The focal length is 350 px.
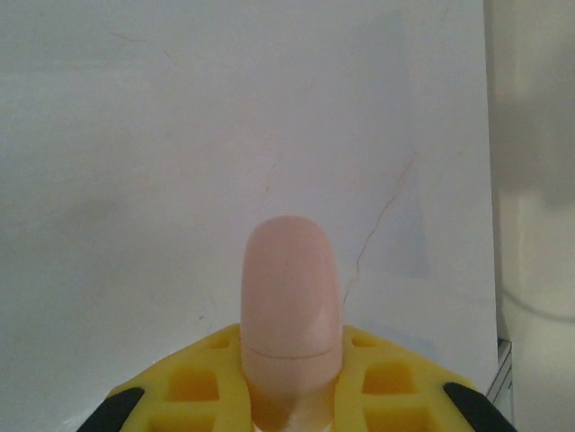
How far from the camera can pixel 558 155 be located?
409 mm

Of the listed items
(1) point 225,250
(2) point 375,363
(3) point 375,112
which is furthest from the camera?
(3) point 375,112

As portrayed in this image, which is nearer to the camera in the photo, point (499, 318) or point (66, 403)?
point (66, 403)

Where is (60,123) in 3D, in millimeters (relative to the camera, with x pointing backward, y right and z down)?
(-112, -73, -29)

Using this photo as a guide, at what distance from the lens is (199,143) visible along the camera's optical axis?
14.7cm

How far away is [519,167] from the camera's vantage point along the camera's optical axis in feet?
1.443

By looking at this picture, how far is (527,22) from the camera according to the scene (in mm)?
387

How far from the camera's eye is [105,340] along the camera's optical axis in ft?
0.414

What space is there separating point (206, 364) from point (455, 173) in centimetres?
32.9

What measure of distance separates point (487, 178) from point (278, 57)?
0.328 meters

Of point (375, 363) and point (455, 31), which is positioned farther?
point (455, 31)

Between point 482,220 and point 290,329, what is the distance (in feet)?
1.335

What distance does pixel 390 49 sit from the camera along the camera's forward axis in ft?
0.801

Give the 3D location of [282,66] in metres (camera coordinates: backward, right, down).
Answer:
(-0.177, -0.003, -0.074)

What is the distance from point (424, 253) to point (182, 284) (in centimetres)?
22.4

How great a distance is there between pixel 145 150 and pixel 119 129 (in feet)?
0.037

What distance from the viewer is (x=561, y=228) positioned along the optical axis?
0.432m

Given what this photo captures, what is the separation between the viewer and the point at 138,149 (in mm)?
130

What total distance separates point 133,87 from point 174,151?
2.7 centimetres

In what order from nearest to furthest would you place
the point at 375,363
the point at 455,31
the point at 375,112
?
1. the point at 375,363
2. the point at 375,112
3. the point at 455,31

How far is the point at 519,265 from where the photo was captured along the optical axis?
0.480 m

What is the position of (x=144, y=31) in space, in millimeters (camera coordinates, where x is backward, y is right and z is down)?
(-129, -53, -67)

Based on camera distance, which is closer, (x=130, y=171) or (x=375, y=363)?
(x=375, y=363)
